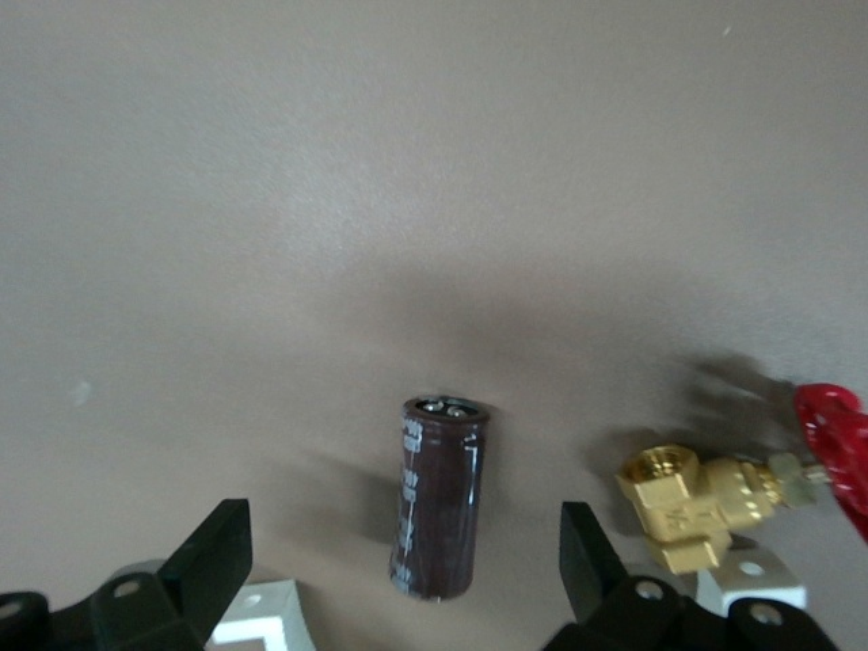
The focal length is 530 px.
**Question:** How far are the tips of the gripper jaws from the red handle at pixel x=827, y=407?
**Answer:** roughly 13.0 cm

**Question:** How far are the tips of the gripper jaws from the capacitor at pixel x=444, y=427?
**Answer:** roughly 3.4 cm

